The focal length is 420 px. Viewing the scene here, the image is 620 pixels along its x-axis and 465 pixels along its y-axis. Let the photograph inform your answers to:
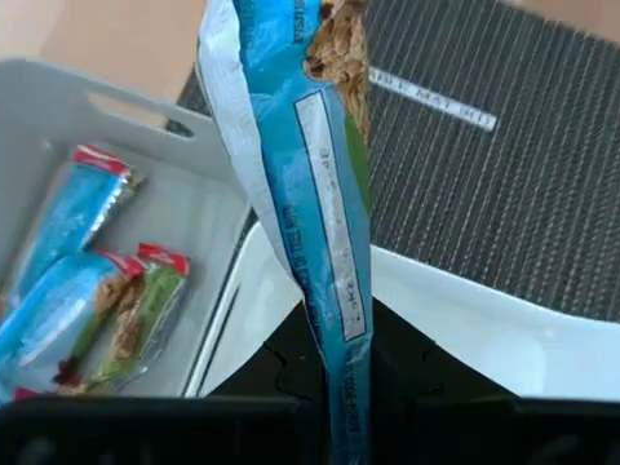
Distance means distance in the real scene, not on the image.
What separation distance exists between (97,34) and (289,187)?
24.2 centimetres

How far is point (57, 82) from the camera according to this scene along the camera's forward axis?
0.596 feet

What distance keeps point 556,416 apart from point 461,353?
225 mm

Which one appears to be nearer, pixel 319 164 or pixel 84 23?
pixel 319 164

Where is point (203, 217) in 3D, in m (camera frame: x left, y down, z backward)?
(0.061, -0.008, -0.232)

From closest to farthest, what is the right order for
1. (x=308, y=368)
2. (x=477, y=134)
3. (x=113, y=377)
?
(x=308, y=368) → (x=113, y=377) → (x=477, y=134)

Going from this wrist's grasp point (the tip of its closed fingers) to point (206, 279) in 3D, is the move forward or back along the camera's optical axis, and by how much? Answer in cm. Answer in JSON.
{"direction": "forward", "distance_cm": 11.8}

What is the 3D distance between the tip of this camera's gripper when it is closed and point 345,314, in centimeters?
3.9

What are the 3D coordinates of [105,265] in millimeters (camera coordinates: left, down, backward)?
(103, 17, -201)

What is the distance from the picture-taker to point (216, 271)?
0.23 meters

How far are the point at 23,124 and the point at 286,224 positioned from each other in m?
0.19

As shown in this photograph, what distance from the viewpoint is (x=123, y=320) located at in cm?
20.1

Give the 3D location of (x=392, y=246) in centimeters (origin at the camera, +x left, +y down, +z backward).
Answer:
(-4.7, 0.8, -24.9)

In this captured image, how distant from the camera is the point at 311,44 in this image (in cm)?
6.8

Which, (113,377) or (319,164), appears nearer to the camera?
(319,164)

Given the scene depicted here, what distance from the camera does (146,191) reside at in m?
0.23

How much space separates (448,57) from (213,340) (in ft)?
0.74

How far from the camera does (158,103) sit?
0.19 metres

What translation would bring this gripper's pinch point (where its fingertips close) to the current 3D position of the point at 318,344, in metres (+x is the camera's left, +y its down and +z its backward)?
(0.000, -0.001, 0.037)

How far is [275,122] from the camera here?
6.7cm

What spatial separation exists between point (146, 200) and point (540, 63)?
0.27m

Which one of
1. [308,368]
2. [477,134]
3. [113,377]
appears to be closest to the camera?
[308,368]

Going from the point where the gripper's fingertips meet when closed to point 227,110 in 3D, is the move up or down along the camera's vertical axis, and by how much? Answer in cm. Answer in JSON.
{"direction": "up", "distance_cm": 4.1}

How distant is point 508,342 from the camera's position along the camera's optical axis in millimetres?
249

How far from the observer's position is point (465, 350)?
0.800 feet

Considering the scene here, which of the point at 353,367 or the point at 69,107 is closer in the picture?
the point at 353,367

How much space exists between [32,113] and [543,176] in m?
0.29
